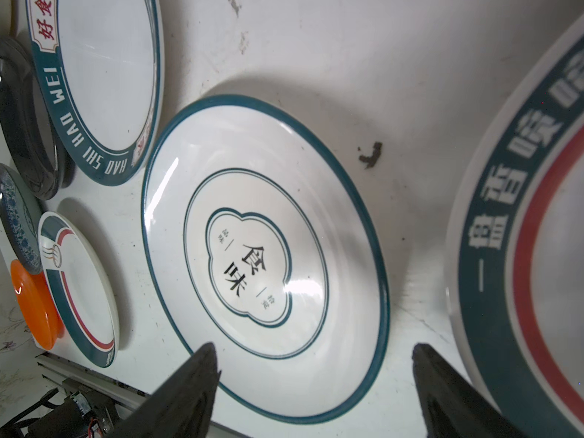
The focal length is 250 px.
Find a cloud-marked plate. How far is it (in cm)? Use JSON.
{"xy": [262, 247], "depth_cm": 15.2}
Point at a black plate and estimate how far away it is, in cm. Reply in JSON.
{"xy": [40, 158], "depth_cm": 28.1}
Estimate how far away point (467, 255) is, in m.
0.088
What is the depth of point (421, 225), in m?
0.108
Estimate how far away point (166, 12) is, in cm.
15.0
